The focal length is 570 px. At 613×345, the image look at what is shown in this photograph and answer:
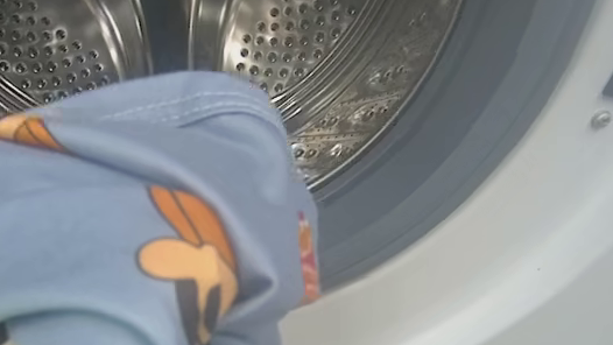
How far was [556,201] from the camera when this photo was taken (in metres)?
0.325

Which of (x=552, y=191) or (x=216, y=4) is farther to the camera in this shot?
(x=216, y=4)

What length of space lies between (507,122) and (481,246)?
7.5 centimetres

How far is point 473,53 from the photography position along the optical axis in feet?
0.969

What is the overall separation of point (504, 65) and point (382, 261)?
0.367 feet

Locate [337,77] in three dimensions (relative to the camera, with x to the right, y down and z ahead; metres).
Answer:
(0.026, -0.086, 0.554)

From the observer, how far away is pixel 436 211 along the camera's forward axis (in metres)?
0.308

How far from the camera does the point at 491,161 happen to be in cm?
30.1

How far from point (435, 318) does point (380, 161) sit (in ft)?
0.324

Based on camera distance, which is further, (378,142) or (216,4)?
(216,4)

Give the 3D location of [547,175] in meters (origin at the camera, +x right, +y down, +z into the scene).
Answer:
(0.117, 0.003, 0.315)

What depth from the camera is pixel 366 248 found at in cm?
31.0

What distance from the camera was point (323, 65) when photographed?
1.849 ft

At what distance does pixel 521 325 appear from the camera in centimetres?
34.6

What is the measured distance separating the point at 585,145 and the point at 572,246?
0.187 feet

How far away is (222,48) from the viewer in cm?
55.4

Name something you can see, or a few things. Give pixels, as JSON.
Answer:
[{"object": "clothes", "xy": [80, 273]}]
